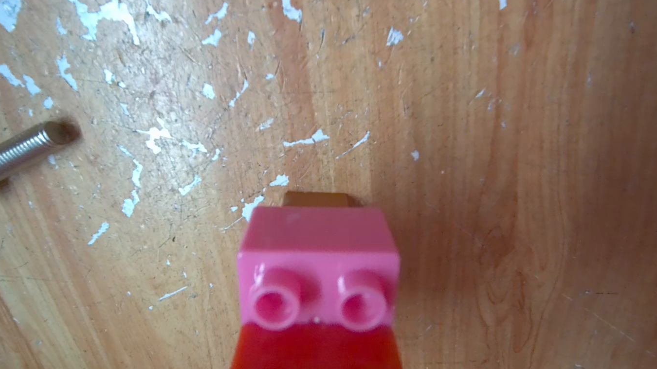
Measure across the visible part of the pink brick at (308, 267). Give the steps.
Physical span ~ 3.4 cm
Edges: (238, 267), (399, 269)
Span in the image = sqrt((399 - 238)**2 + (269 - 267)**2) = 161 px
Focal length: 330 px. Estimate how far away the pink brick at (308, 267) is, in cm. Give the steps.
Distance from the camera = focal length * physical span / span in the image = 330 * 3.4 / 161 = 7.0 cm
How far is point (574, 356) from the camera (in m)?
0.19
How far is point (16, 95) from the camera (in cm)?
15.7
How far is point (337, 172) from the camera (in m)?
0.16
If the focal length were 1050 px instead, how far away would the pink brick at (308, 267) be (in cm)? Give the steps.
Distance from the camera = focal length * physical span / span in the image = 1050 * 3.4 / 161 = 22.2 cm
